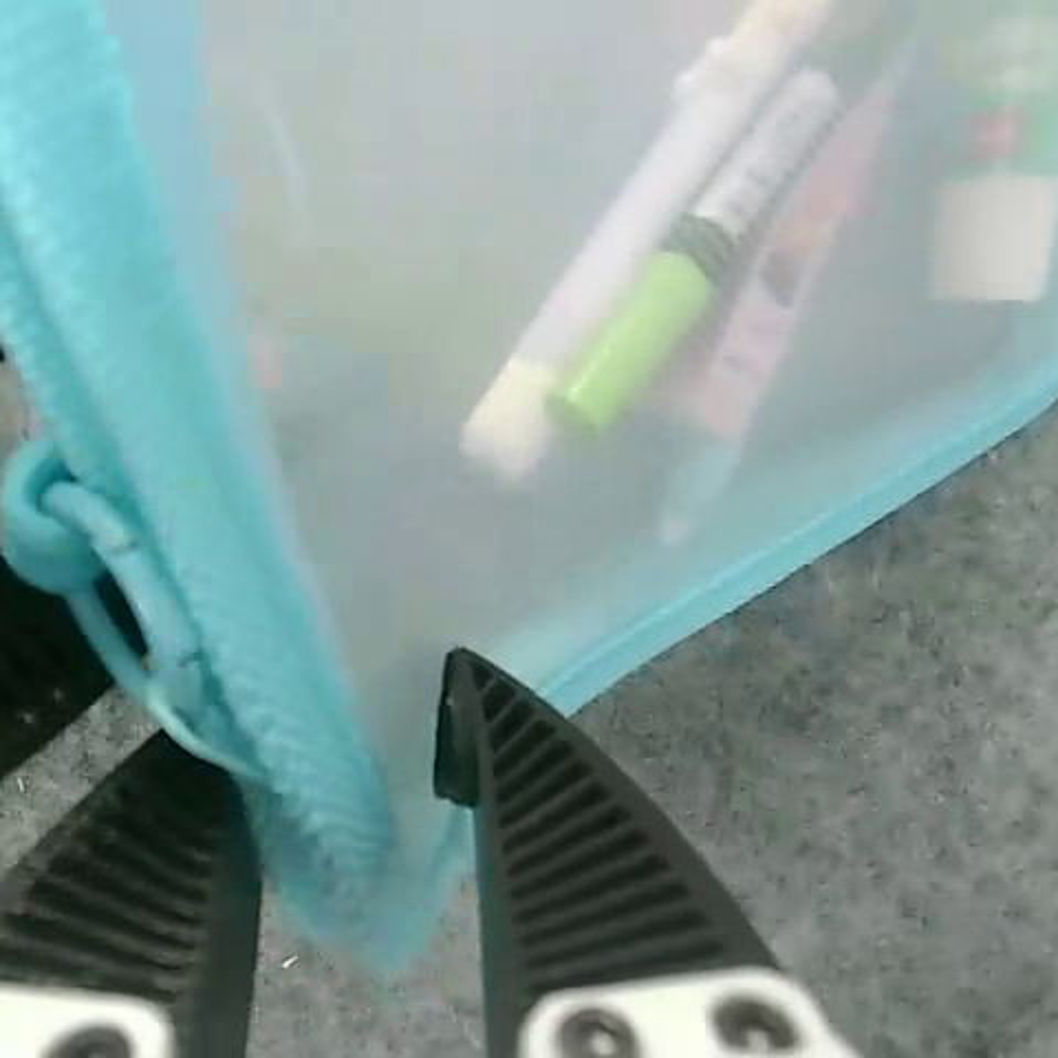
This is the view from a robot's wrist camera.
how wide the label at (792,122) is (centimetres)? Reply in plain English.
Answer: Somewhere near 1.0 cm.
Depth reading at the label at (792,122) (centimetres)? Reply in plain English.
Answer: About 18.9 cm.
